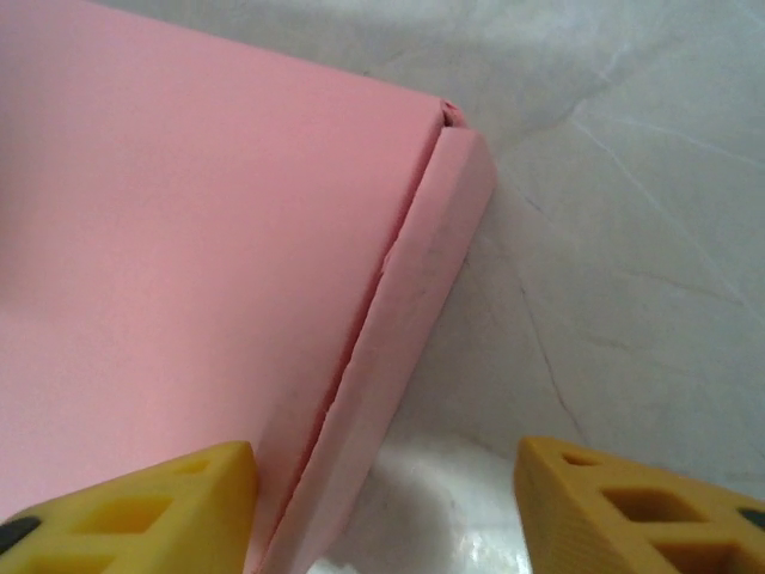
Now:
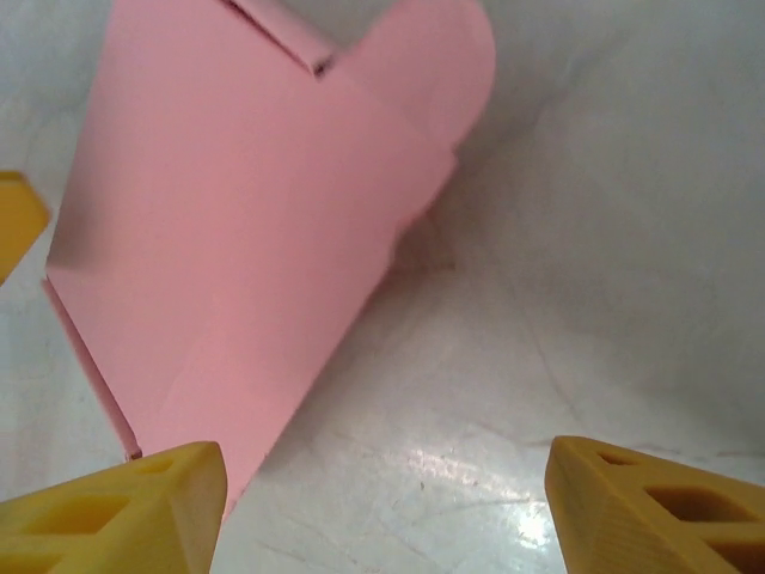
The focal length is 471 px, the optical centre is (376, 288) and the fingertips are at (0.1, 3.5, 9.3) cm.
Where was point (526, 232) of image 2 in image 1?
[548, 228]
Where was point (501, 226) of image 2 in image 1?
[519, 219]
